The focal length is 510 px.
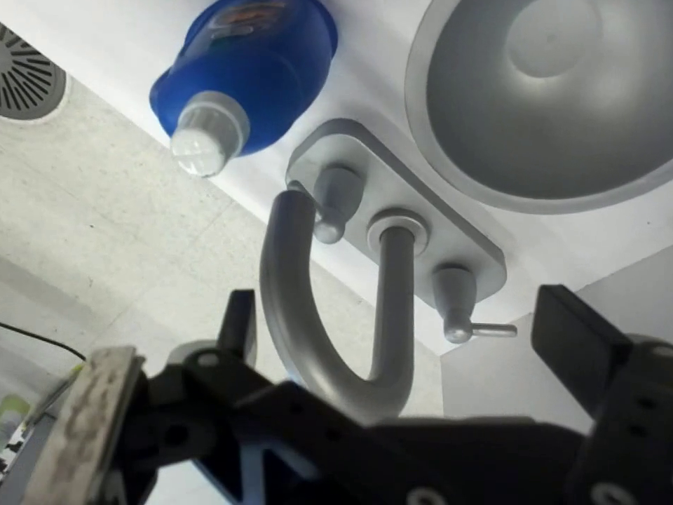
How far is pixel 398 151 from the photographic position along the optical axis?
301mm

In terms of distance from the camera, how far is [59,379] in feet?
4.958

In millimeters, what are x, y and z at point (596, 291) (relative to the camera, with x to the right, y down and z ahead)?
(166, 25, 341)

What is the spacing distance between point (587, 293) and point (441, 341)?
10.8cm

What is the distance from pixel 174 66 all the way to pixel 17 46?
886mm

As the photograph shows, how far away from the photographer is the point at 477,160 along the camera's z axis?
0.993 ft

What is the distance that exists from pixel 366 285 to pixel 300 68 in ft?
0.633

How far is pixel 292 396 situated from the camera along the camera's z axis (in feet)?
0.308

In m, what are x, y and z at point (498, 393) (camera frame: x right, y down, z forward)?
(0.110, 0.096, 0.358)

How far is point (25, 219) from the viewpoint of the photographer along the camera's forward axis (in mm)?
1115

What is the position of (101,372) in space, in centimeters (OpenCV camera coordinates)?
(-4.9, 2.5, 10.4)

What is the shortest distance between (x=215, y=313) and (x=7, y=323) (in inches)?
25.54

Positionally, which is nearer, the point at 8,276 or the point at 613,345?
the point at 613,345

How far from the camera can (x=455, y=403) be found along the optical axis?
38.3 cm

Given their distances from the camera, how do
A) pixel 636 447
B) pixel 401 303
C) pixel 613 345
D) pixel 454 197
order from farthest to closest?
pixel 454 197 > pixel 401 303 > pixel 613 345 > pixel 636 447

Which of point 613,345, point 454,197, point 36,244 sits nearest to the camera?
point 613,345

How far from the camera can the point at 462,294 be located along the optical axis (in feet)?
1.027

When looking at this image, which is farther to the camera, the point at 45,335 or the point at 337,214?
the point at 45,335

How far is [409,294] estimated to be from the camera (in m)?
0.269

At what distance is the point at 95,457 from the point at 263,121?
138 millimetres

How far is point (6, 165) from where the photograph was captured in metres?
1.032

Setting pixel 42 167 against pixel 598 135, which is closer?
pixel 598 135

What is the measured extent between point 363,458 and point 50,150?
1105mm
